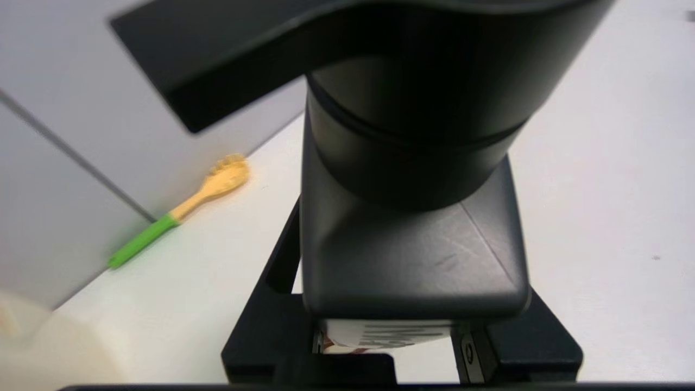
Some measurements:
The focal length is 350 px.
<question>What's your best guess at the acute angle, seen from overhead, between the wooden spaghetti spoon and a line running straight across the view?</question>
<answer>roughly 47 deg</answer>
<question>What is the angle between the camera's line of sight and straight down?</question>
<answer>roughly 37 deg</answer>
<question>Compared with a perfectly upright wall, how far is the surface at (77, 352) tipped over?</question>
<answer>roughly 2 deg</answer>
